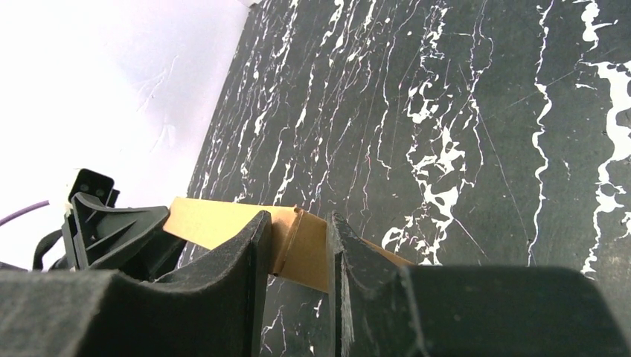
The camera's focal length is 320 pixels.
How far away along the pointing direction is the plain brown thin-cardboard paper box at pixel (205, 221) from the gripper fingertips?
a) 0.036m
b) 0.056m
a)
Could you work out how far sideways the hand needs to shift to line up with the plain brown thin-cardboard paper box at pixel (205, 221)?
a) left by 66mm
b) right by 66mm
a)
